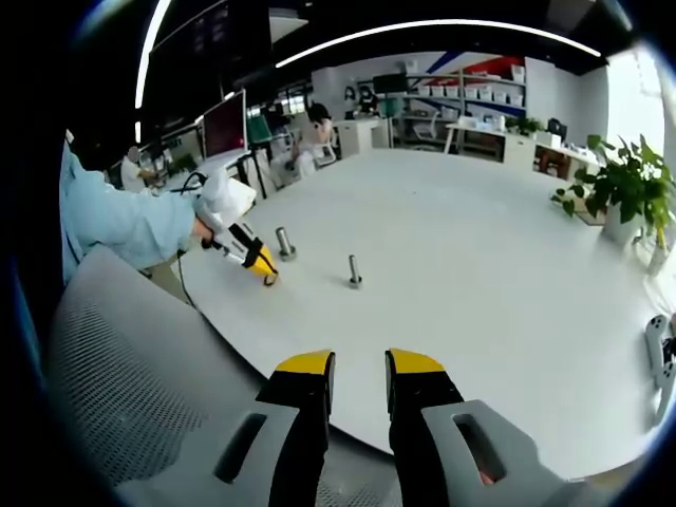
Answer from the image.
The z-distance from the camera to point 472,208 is 522 mm.
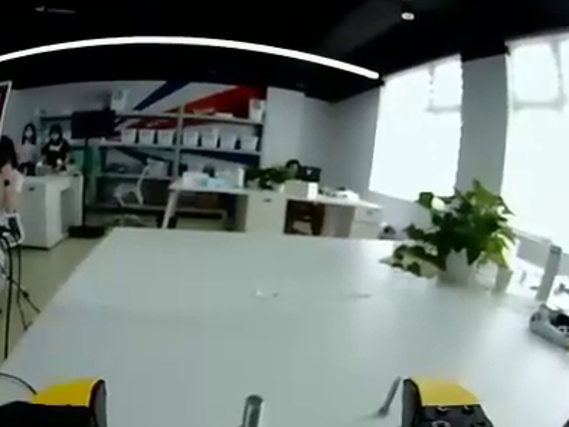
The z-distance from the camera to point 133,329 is 437 mm.
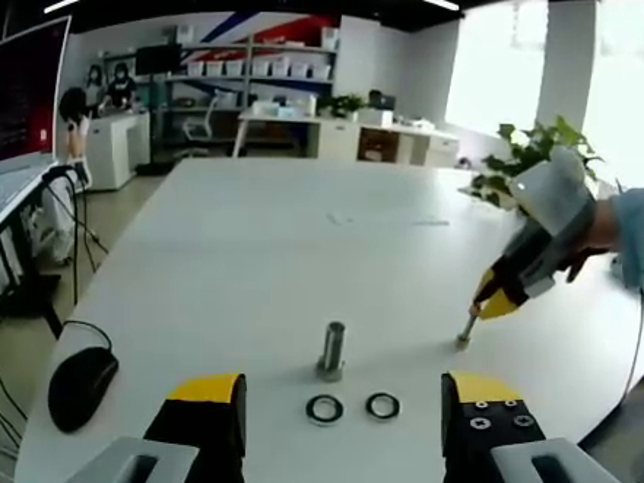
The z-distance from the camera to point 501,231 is 722 mm.
